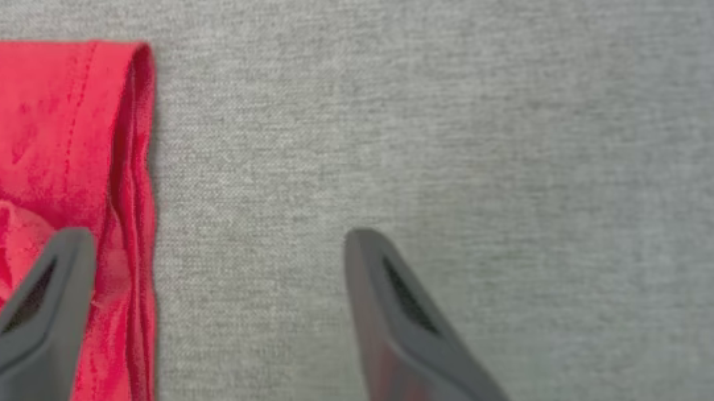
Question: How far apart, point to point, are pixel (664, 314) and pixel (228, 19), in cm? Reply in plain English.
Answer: Somewhere around 13.3 centimeters.

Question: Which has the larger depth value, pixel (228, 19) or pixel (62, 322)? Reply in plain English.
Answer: Probably pixel (228, 19).

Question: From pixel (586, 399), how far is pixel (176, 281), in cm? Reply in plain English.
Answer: Close to 10.6 centimeters.

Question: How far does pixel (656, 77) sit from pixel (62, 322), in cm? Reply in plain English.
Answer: About 15.7 centimeters.

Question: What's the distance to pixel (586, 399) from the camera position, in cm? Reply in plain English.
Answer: I'd say 17.1 centimeters.

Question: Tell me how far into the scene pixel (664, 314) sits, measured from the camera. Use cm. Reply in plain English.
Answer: That's 17.4 centimeters.

